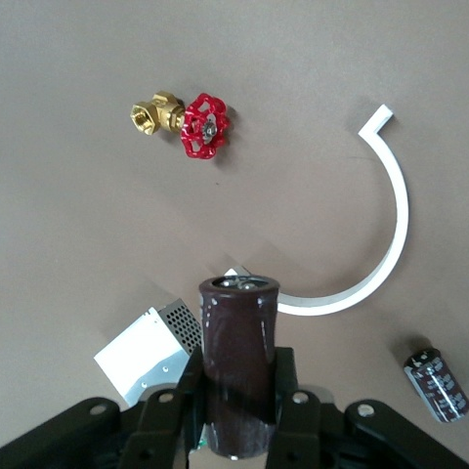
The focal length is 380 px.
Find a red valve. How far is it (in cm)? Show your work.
Pixel: (205, 124)
Endpoints: (199, 158), (211, 97)
Span in the image = sqrt((211 - 199)**2 + (158 - 97)**2) = 62 px
Actual span ~ 4.6 cm
Distance = focal length * actual span / span in the image = 380 * 4.6 / 62 = 28.2 cm
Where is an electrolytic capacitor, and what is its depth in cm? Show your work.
Pixel: (431, 376)
Endpoints: (421, 396), (453, 376)
Span in the image = sqrt((453 - 421)**2 + (396 - 376)**2) = 38 px
Actual span ~ 2.8 cm
Distance = focal length * actual span / span in the image = 380 * 2.8 / 38 = 28.0 cm
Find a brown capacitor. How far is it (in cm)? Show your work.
Pixel: (239, 305)
Endpoints: (204, 367), (274, 367)
Span in the image = 274 - 204 = 70 px
Actual span ~ 2.5 cm
Distance = focal length * actual span / span in the image = 380 * 2.5 / 70 = 13.6 cm
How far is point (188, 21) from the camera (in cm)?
31.6
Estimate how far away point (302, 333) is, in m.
0.334
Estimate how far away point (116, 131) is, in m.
0.359
